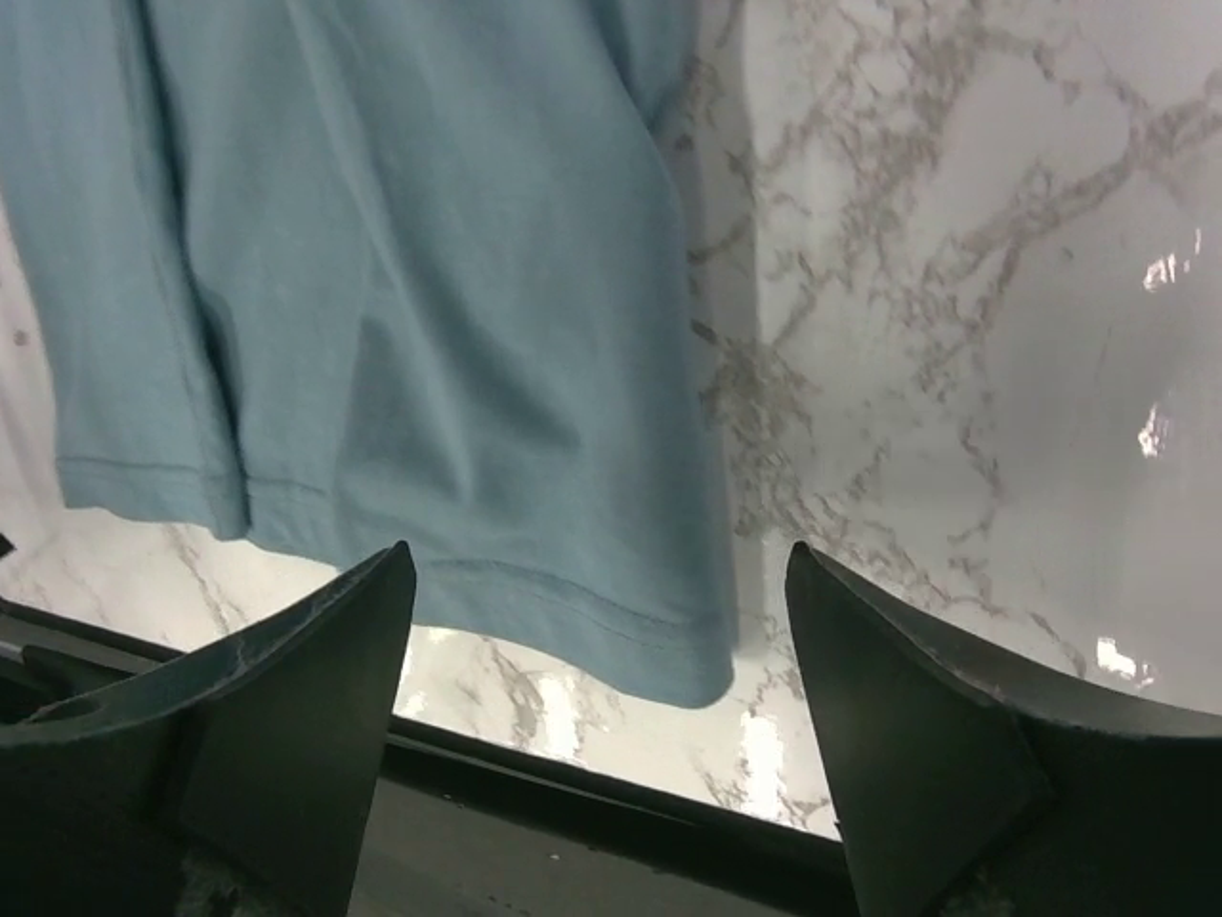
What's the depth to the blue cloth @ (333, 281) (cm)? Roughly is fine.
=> 21 cm
